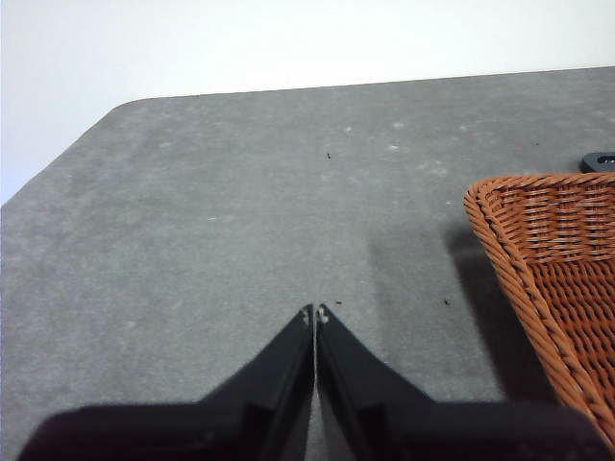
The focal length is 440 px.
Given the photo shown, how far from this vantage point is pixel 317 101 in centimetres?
68.1

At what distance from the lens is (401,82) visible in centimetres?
73.4

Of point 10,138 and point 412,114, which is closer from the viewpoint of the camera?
point 412,114

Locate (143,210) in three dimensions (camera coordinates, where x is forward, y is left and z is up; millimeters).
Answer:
(432, 169, 20)

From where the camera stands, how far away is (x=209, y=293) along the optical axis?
32.3 centimetres

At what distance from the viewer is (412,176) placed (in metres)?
0.455

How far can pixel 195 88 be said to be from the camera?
0.735 m

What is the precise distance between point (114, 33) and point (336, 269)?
589 millimetres

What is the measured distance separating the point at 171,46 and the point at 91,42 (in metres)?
0.125

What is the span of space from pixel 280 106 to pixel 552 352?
1.837 feet

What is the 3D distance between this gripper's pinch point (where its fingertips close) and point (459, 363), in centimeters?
15.9

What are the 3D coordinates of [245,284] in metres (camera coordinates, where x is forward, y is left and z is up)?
(0.328, 0.052, -0.040)

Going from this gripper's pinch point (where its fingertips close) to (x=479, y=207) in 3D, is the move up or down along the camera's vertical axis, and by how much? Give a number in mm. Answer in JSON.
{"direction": "up", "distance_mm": 42}

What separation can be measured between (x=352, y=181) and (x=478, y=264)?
0.167 meters

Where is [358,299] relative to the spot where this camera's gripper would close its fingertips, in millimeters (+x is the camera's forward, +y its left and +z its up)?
(175, -31, -21)

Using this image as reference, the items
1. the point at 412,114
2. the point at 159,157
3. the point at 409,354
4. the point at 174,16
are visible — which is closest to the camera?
the point at 409,354

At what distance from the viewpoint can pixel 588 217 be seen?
301 mm

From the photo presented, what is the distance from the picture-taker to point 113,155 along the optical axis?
55.3cm

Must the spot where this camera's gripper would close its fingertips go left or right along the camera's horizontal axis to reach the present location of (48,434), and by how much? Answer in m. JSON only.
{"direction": "left", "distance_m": 0.032}

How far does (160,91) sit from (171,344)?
22.50 inches

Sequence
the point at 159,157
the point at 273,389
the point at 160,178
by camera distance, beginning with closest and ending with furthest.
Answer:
the point at 273,389, the point at 160,178, the point at 159,157

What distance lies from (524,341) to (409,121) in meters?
0.382

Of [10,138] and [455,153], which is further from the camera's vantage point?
[10,138]

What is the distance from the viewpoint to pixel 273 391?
8.2 cm

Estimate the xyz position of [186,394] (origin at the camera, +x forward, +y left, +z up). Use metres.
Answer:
(0.252, 0.074, -0.094)

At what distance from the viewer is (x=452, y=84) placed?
2.311ft

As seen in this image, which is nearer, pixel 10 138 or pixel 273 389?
pixel 273 389
